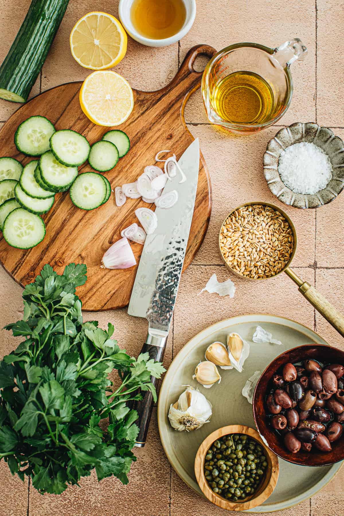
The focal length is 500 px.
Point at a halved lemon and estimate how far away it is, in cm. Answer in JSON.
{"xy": [98, 41], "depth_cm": 52.3}
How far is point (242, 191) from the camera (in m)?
0.56
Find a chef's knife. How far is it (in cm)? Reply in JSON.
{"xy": [163, 272], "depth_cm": 51.9}
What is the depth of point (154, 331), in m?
0.52
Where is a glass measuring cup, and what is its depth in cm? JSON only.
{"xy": [250, 85], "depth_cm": 54.2}
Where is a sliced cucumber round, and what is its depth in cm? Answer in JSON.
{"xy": [56, 173], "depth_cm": 50.7}
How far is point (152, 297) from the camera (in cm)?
52.0
